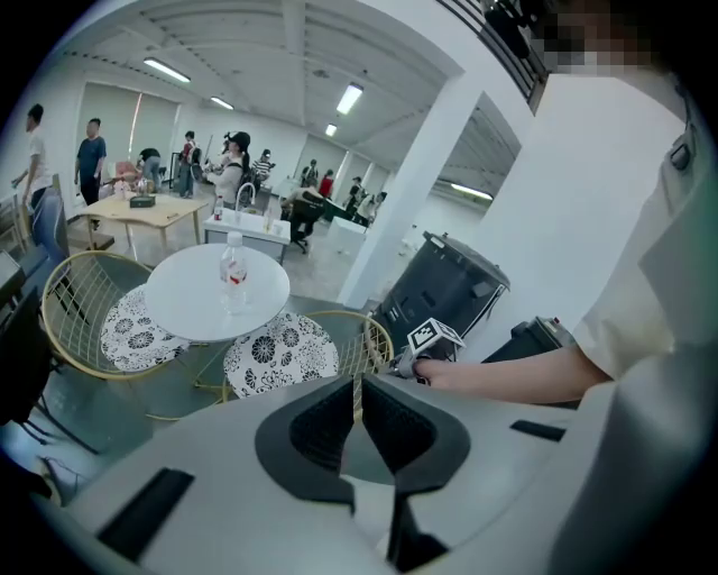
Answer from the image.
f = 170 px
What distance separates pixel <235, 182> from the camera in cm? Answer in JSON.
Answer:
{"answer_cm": 146.3}
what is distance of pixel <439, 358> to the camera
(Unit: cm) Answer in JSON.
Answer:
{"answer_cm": 30.6}
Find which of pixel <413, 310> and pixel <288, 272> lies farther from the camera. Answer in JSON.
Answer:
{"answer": "pixel <288, 272>"}
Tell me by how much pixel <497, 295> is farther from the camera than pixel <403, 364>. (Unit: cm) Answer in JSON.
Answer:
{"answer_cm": 61.9}
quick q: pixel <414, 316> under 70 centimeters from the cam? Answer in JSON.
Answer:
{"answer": false}
